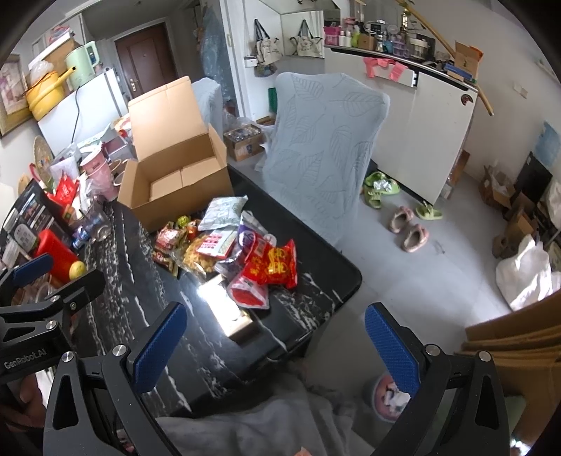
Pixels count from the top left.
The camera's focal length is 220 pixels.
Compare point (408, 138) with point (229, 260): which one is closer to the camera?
point (229, 260)
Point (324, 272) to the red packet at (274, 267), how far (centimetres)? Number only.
9.0
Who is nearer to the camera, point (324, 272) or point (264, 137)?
point (324, 272)
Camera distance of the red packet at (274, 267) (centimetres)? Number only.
33.7
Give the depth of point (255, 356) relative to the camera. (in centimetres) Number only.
28.7
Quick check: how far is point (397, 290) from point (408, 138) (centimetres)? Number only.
101.4
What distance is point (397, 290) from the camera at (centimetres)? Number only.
102.4
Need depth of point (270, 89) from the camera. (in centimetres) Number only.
190.1
